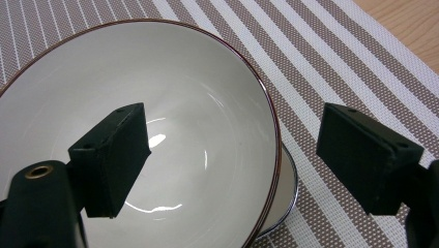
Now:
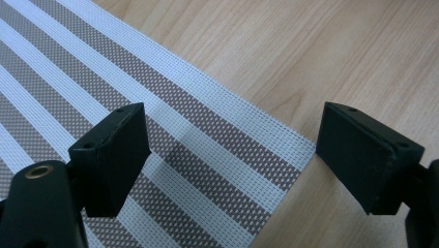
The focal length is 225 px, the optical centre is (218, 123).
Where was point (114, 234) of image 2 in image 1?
out of view
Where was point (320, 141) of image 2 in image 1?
on the gripper
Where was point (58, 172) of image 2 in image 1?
on the gripper
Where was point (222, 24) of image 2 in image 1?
out of view
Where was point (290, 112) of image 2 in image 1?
out of view
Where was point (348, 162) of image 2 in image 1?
on the gripper
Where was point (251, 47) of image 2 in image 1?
out of view
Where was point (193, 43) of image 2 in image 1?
out of view
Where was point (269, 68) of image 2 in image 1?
out of view
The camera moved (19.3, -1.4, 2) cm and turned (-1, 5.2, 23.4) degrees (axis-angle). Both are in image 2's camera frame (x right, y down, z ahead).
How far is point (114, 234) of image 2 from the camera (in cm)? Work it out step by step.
Same point in image 1: out of view, so can't triangulate
Depth by eye ≈ 10.0 cm
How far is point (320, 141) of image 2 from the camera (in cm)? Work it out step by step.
Same point in image 1: it moves with the camera, so can't triangulate
Depth by eye ≈ 9.7 cm
